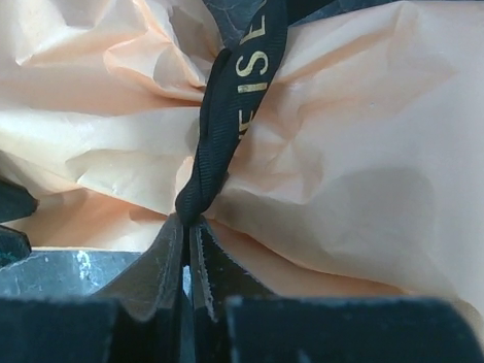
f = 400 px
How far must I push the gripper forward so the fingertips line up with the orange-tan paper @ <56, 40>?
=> 3.5 centimeters
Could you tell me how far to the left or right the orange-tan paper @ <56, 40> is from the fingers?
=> left by 4.2 centimeters
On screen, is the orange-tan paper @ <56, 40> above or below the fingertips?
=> above
